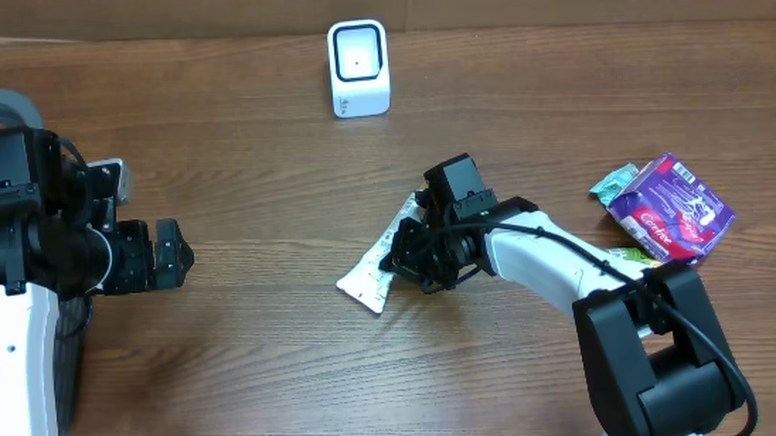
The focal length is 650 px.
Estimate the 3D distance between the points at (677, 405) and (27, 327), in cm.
45.5
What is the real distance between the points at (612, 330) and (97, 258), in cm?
41.7
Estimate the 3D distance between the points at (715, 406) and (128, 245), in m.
0.500
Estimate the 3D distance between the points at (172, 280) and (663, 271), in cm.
41.8
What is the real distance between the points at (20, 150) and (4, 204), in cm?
6.9
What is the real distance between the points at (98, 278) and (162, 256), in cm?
6.6
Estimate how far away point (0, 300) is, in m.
0.415
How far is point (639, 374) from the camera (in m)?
0.468
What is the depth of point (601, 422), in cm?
52.1
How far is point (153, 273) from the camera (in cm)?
60.4
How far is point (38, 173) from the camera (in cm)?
50.9
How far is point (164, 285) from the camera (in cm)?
61.1
